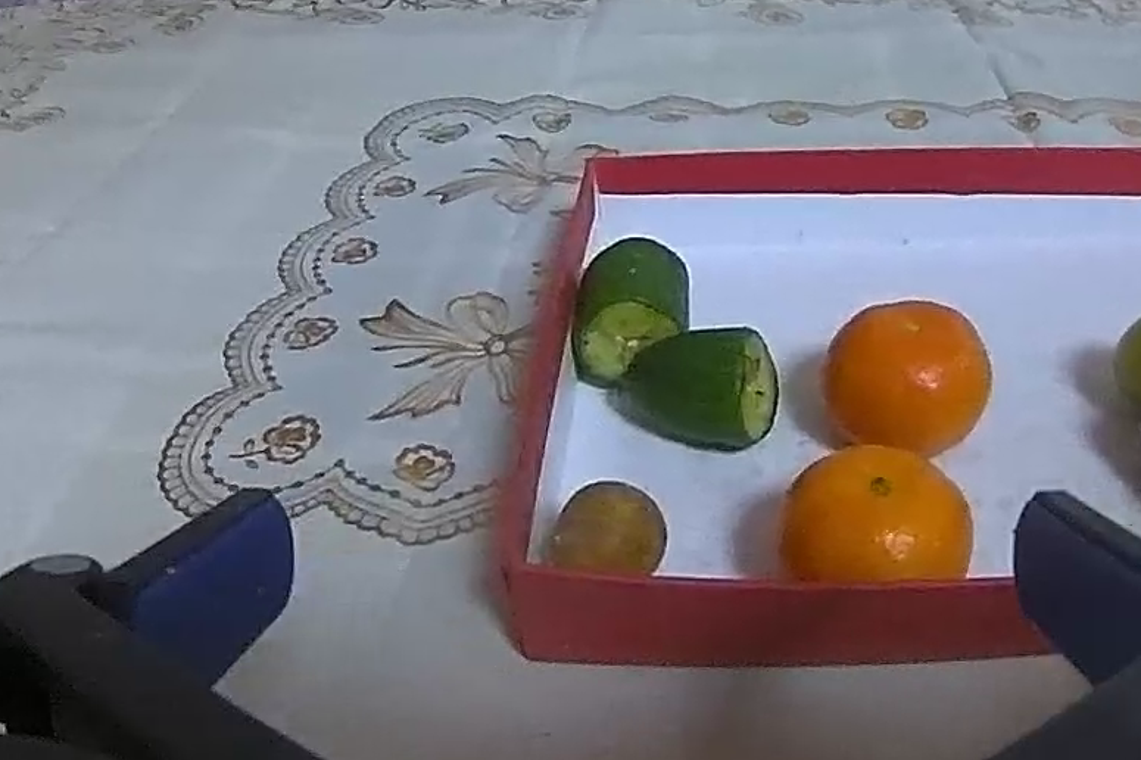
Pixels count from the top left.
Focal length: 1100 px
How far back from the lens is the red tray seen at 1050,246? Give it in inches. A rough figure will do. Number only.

15

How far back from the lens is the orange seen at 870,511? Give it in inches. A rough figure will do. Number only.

9

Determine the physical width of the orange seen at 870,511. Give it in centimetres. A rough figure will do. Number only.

4

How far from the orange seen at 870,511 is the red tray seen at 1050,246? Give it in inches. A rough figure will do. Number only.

7

